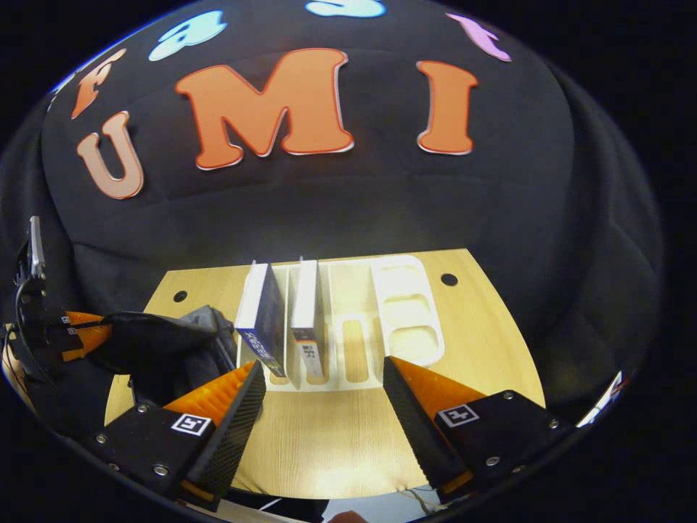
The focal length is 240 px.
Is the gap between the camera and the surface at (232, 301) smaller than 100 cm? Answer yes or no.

Yes.

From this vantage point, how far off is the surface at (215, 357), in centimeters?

41.7 cm.

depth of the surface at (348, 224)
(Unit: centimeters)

63.1 cm.

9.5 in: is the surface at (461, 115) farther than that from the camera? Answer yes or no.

Yes.

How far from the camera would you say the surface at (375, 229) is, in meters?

0.655 m.

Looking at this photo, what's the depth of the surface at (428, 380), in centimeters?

10.6 cm.

